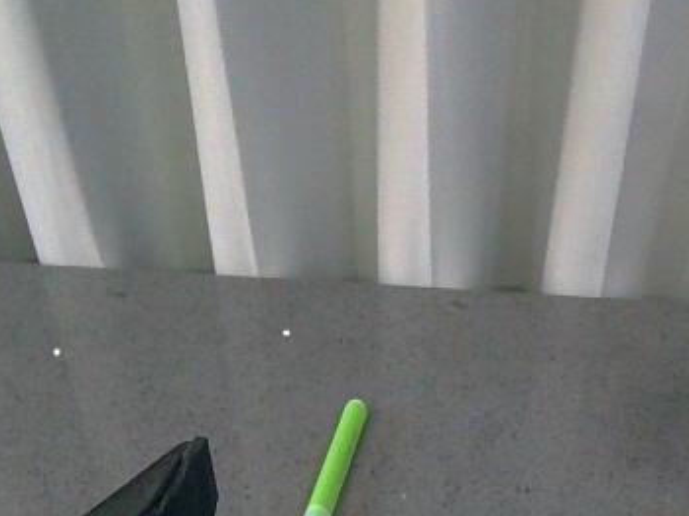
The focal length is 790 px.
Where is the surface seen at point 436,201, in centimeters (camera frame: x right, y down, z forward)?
(7.4, -4.5, 63.0)

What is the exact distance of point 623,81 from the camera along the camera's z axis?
560mm

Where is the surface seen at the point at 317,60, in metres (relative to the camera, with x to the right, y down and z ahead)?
(-0.019, -0.155, 0.637)

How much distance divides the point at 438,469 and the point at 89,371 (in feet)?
0.883

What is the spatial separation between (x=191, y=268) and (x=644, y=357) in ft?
1.366

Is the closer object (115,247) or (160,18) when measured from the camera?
(160,18)

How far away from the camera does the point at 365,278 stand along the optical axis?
0.735 metres

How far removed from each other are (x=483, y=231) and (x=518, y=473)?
9.79 inches

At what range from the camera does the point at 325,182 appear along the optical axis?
2.282ft

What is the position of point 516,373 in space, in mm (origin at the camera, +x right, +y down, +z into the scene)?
(128, 85, 569)

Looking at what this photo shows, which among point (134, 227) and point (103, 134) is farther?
point (134, 227)

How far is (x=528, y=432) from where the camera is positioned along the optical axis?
510mm

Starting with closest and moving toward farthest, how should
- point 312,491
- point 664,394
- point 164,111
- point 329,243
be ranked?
point 312,491 < point 664,394 < point 164,111 < point 329,243

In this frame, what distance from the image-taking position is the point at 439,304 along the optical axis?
25.89 inches

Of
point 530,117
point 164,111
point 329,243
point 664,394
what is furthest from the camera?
point 329,243

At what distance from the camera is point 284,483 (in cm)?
47.8

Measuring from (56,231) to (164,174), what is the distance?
105 millimetres

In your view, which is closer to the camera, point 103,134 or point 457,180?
point 457,180

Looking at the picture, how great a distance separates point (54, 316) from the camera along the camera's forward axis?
66.0 cm

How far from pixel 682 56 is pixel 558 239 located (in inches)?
6.96

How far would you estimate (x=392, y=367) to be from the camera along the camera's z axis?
58.2 cm

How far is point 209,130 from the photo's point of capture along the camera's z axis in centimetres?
63.6

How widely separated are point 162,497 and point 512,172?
601 mm
